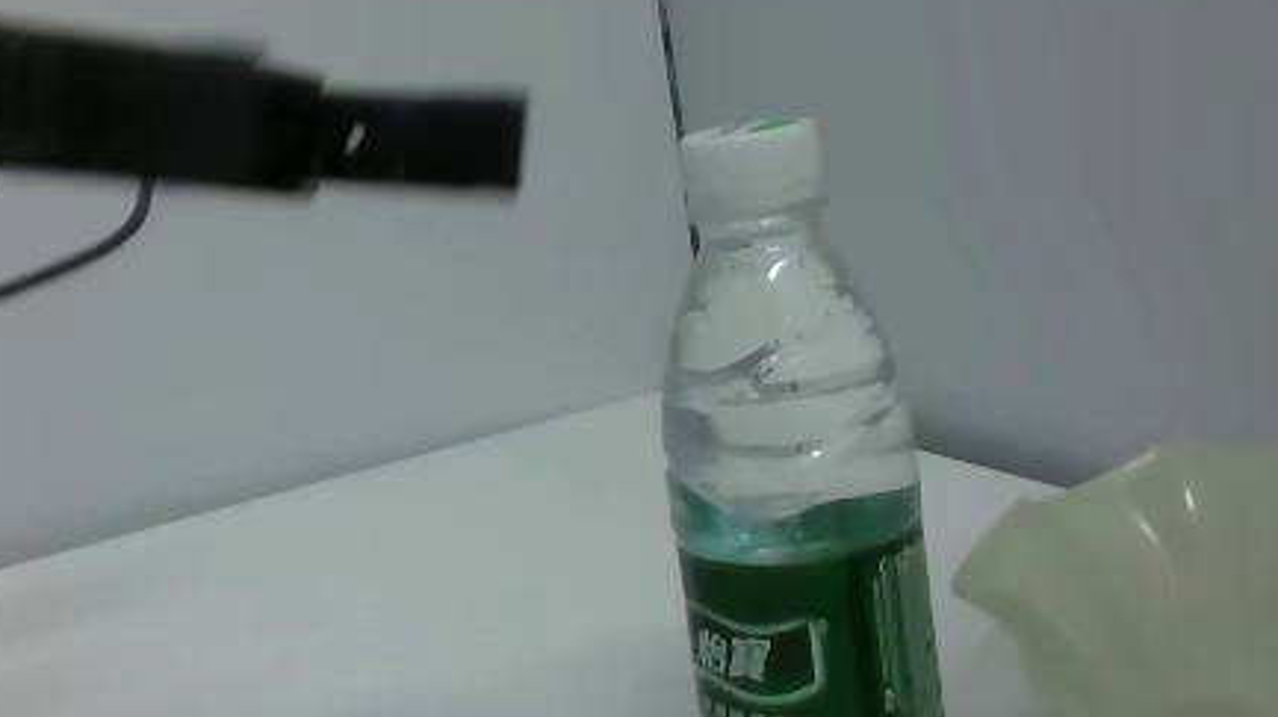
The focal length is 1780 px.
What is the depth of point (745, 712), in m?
0.420
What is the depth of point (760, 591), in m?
0.409
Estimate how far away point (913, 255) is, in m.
0.757
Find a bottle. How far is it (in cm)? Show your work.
Location: (810, 506)
Edges: (670, 518), (919, 490)
Span in the image = √((919 − 670)² + (518 − 490)²) = 251 px
True span ≈ 5.8 cm
Distance from the camera = focal length × true span ÷ span in the image = 1780 × 5.8 ÷ 251 = 41.1 cm
